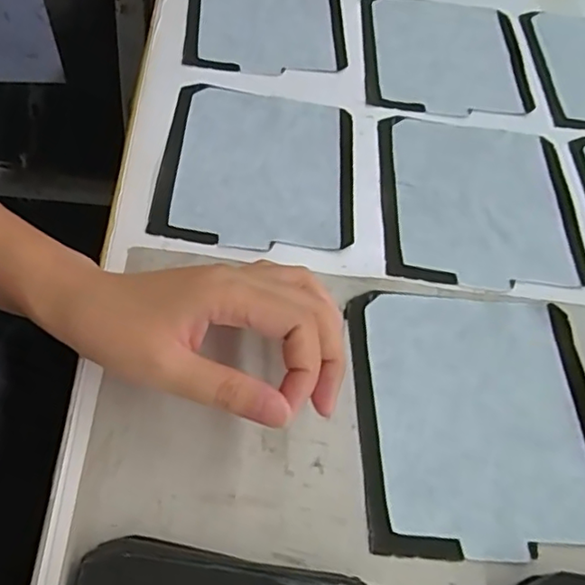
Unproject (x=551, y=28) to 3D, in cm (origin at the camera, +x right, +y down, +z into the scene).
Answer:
(21.3, -22.3, 51.7)

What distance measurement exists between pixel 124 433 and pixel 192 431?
3.5cm

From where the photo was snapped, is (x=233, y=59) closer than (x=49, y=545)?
No

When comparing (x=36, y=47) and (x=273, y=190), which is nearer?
(x=273, y=190)

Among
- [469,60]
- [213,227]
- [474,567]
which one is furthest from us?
[469,60]

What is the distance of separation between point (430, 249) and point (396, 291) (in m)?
0.040

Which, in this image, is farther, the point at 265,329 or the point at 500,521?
the point at 500,521

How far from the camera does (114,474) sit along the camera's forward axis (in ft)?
0.950

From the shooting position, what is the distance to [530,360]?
0.366 meters

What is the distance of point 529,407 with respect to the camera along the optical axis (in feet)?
1.155

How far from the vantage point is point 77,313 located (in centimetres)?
27.2

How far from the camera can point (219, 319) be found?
0.272m

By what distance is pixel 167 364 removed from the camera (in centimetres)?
26.6

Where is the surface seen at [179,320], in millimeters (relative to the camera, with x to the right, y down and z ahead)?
(-52, 12, 268)

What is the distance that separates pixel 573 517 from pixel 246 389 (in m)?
0.177

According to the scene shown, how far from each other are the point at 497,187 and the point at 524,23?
192 mm

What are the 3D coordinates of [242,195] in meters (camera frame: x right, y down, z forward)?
(-0.033, -0.063, 0.380)

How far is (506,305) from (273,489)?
0.177 m

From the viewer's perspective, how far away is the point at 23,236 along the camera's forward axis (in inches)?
12.19

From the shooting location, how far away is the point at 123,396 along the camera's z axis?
30.8 cm

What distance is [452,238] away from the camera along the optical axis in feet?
1.307

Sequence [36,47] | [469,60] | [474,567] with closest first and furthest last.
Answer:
[474,567] < [469,60] < [36,47]

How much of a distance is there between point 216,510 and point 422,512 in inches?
3.93
